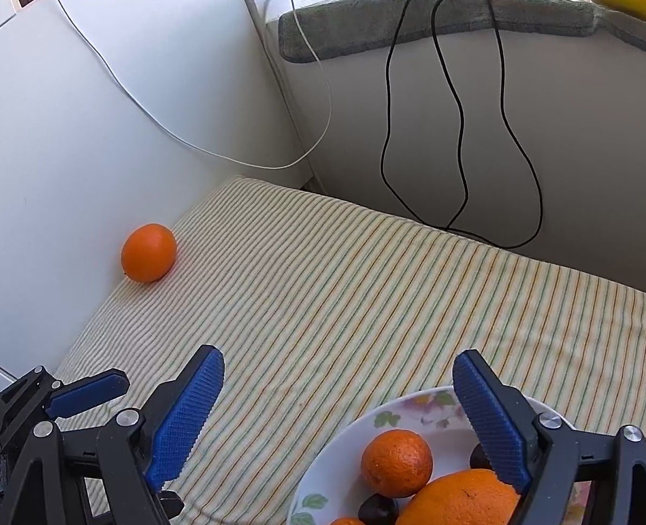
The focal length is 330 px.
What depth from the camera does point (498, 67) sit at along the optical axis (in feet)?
0.836

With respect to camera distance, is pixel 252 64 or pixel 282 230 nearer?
pixel 282 230

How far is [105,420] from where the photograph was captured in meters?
0.249

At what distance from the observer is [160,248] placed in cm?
35.1

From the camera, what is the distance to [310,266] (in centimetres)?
30.2

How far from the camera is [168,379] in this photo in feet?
0.876

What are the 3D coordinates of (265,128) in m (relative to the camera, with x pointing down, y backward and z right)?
(-0.222, -0.507, -0.096)

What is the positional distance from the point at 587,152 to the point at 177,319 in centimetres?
47.4

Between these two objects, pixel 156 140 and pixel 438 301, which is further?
pixel 156 140

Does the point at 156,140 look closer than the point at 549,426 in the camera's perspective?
No

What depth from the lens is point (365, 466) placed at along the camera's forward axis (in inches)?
5.67

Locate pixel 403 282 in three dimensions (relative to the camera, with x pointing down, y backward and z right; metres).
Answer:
(0.017, -0.262, 0.066)

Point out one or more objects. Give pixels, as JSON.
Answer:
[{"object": "white cable", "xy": [116, 80]}]

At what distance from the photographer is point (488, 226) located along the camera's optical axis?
0.424m

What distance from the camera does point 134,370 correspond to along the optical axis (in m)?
0.284

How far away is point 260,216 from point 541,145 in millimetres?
338

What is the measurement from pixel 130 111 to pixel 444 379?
446mm

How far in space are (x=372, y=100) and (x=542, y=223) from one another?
28.2 cm
